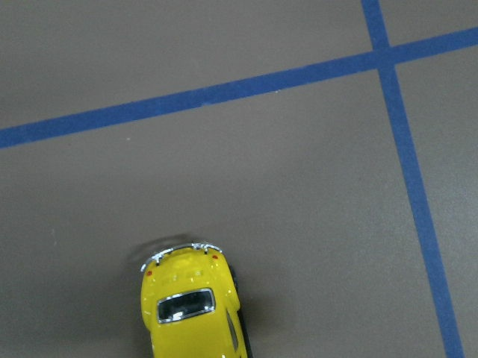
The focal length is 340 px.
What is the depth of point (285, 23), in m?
0.188
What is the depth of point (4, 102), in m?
0.180
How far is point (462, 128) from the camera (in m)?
0.191
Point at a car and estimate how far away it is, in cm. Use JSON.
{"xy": [191, 313], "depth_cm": 14.5}
